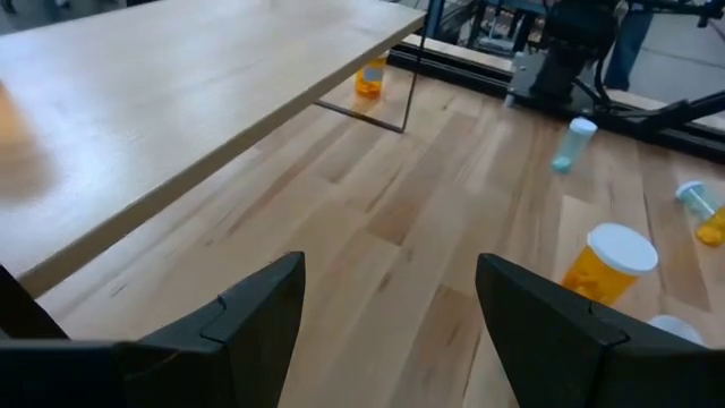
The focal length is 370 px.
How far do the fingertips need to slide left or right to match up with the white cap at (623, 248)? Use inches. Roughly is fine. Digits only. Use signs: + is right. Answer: 7
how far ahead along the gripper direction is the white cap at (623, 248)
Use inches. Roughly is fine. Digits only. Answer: 6
